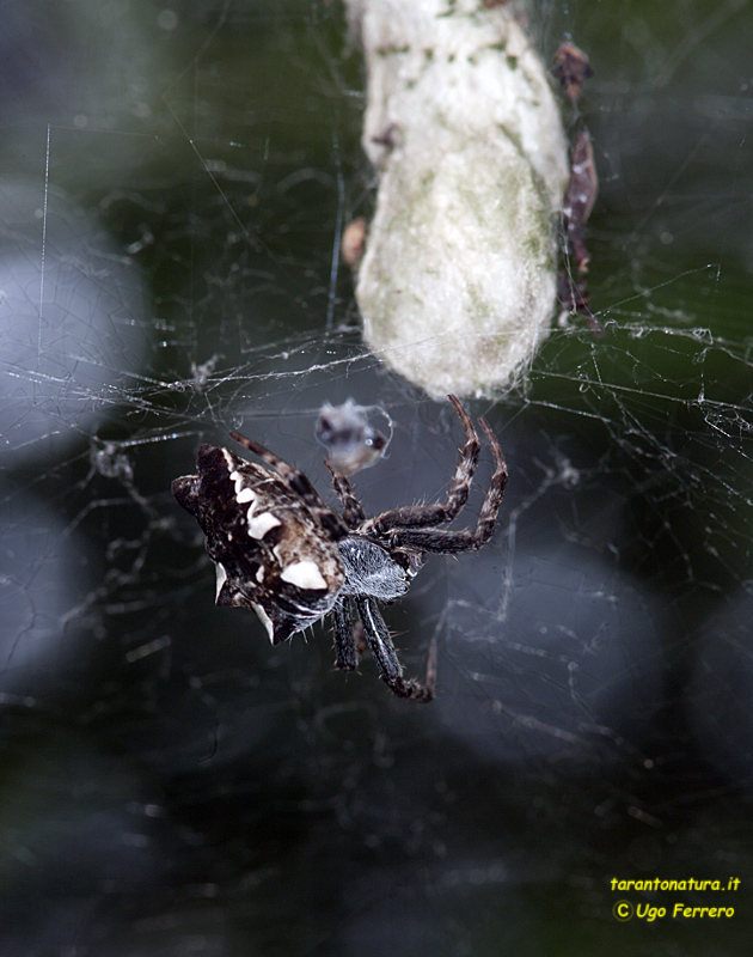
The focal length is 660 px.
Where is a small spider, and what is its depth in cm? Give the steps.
Location: (328, 547)
Opposite edges: (179, 504), (481, 547)
Size in the image = √((481 − 179)² + (547 − 504)²) = 305 px
Real size ≈ 1.3 cm
Distance = focal length × real size / size in the image = 660 × 1.3 / 305 = 2.8 cm
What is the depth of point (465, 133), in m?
0.03
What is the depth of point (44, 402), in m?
0.03
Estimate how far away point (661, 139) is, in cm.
3.6
